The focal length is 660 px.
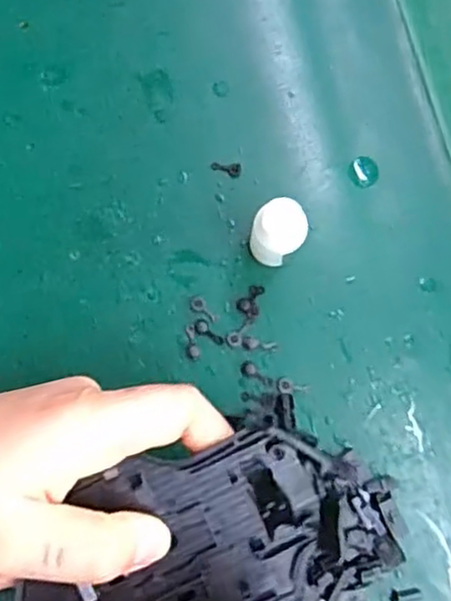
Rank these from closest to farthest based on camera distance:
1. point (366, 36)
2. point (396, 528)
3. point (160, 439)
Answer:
1. point (160, 439)
2. point (396, 528)
3. point (366, 36)

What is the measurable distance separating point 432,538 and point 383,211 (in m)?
0.139

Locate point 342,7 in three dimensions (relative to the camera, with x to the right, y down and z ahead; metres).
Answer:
(0.062, -0.154, 0.324)

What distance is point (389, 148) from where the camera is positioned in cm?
31.5

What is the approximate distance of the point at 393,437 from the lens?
0.993 ft

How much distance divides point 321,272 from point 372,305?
0.027 metres

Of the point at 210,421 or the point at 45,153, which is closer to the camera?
the point at 210,421

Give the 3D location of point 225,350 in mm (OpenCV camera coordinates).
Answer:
(0, 20, 303)

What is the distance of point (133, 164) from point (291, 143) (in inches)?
3.07

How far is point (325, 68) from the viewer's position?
1.049 feet

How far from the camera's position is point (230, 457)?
0.257 metres

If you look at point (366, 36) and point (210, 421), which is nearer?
point (210, 421)

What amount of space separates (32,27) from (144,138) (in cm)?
8.8

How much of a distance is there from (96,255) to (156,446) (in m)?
0.099

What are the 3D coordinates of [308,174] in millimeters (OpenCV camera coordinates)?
(40, -61, 313)

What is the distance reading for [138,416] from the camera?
246mm

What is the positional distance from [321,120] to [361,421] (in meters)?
0.140

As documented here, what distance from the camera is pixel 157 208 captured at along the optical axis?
1.022 feet

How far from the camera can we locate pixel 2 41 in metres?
0.319

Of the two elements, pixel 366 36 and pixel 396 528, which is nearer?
pixel 396 528

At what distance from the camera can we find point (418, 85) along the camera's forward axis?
319 millimetres

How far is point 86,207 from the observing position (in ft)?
1.022

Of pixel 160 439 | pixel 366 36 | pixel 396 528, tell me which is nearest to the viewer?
pixel 160 439
